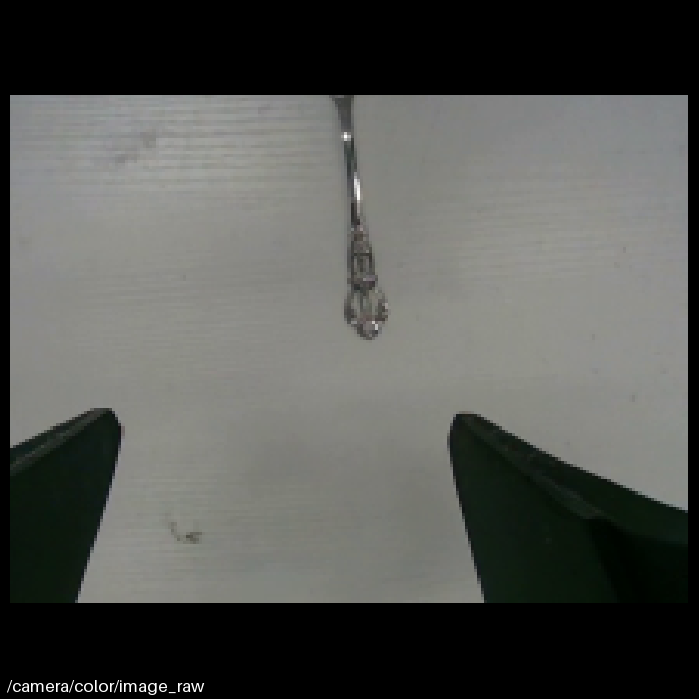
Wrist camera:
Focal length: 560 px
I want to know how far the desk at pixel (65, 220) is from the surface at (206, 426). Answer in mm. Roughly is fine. 117
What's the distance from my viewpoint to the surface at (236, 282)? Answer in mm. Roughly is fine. 263
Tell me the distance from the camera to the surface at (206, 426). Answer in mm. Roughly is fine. 270
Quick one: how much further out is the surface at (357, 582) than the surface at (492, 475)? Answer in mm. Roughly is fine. 170
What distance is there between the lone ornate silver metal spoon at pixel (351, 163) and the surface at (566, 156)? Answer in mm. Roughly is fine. 101
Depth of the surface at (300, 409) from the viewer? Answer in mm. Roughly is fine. 274
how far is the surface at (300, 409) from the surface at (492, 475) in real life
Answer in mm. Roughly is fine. 164
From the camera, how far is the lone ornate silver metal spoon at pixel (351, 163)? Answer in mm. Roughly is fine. 260
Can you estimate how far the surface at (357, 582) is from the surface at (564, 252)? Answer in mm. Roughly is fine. 194
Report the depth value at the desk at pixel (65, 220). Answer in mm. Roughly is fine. 250
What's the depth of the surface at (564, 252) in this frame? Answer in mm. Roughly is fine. 279
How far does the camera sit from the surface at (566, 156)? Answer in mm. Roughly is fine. 273
